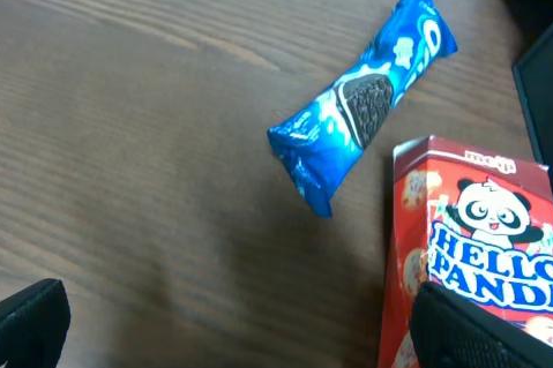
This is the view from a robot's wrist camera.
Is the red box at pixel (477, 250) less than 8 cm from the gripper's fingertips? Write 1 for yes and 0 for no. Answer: 0
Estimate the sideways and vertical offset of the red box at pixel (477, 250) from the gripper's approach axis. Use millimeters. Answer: Right by 101 mm, then down by 27 mm
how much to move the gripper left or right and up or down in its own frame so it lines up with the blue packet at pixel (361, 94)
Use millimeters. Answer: Right by 67 mm, then up by 20 mm
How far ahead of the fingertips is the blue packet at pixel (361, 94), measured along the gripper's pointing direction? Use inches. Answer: 5.0 in
